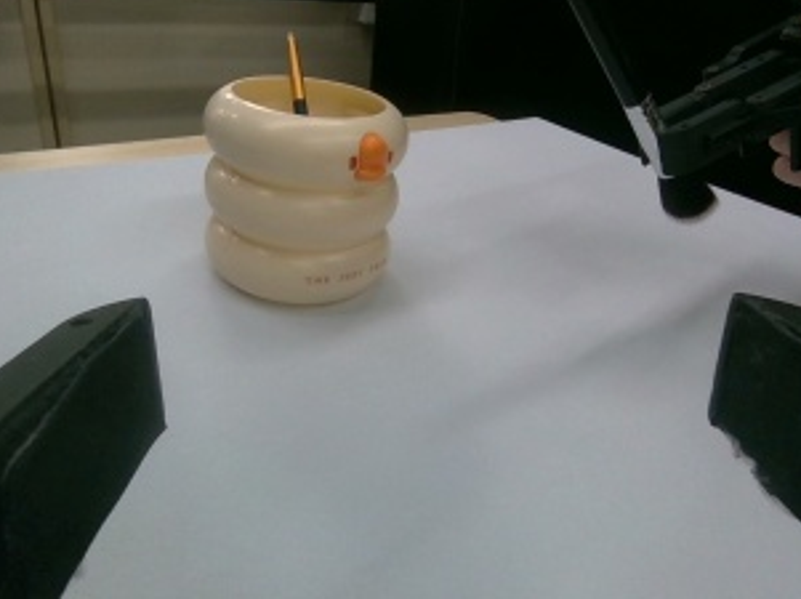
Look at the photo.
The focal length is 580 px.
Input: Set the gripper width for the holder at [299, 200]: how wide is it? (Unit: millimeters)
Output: Maybe 96 mm.
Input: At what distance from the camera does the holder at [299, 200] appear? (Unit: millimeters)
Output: Approximately 270 mm.
